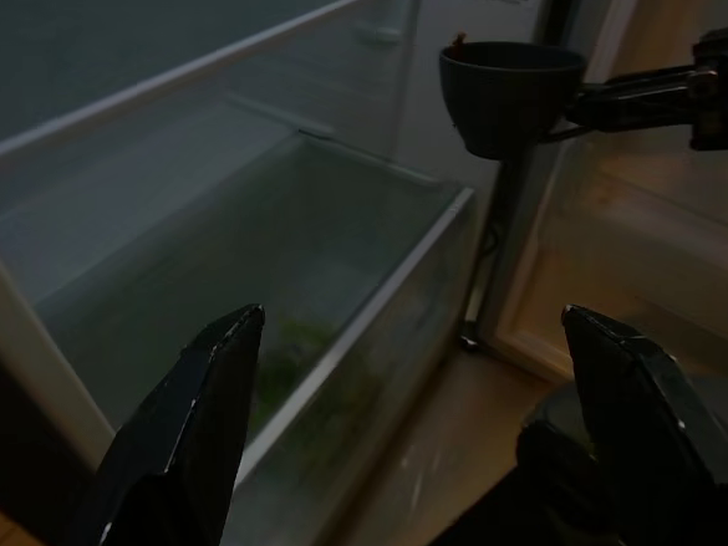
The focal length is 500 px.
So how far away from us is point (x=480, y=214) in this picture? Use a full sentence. The depth of point (x=480, y=214) is 612 millimetres.
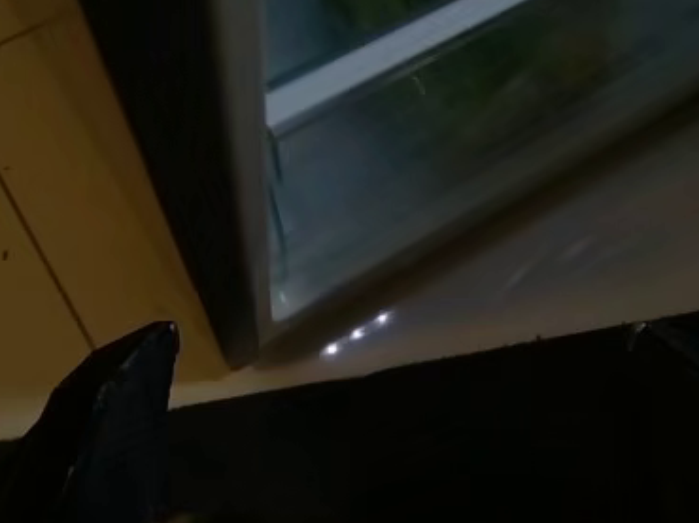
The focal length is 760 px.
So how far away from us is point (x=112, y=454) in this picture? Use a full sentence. The depth of point (x=112, y=454) is 83 millimetres.
